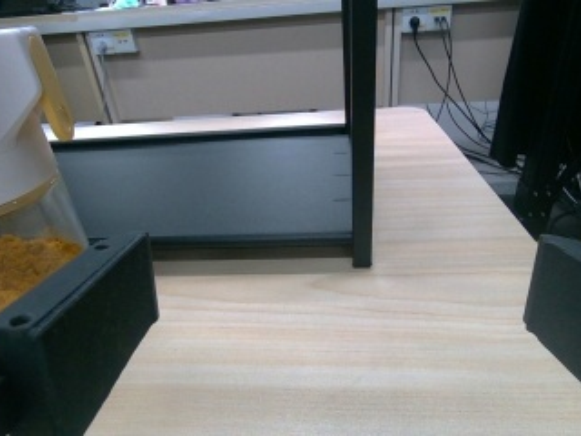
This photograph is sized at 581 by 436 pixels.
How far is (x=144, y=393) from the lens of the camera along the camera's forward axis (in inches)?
4.65

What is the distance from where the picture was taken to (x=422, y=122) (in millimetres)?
321

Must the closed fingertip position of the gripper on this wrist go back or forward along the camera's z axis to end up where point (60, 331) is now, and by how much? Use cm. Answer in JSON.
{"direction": "back", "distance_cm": 5.2}

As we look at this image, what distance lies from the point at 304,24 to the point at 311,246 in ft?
4.866

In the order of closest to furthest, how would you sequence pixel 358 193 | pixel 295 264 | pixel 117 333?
pixel 117 333 < pixel 358 193 < pixel 295 264

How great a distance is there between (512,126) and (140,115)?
4.762 feet

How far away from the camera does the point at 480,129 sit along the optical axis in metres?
1.543

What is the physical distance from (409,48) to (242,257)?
1.516m

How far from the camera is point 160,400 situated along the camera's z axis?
0.377 feet

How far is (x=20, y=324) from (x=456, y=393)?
0.339ft

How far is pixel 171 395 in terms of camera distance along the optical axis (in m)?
0.116

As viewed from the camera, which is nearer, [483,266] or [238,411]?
[238,411]

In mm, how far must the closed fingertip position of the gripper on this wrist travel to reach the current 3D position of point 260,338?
45

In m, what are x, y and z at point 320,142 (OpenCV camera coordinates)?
(0.022, -0.055, 0.287)

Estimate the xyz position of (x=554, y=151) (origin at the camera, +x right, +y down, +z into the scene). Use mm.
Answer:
(706, -177, 1027)

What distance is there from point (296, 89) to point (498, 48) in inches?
30.06

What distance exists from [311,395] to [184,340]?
49mm

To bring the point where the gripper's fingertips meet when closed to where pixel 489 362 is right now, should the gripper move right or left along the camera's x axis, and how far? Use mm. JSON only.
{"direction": "right", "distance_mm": 46}

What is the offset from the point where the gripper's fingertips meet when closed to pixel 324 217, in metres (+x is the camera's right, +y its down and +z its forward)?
(0.004, -0.007, 0.079)

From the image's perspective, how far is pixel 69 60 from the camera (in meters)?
1.626

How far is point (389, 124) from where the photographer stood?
1.063 ft

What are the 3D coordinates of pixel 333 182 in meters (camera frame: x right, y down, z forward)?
(0.024, -0.020, 0.224)

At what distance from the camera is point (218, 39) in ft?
5.022

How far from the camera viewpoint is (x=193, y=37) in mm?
1542

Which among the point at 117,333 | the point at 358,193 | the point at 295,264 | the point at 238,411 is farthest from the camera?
the point at 295,264

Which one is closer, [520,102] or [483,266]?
[483,266]
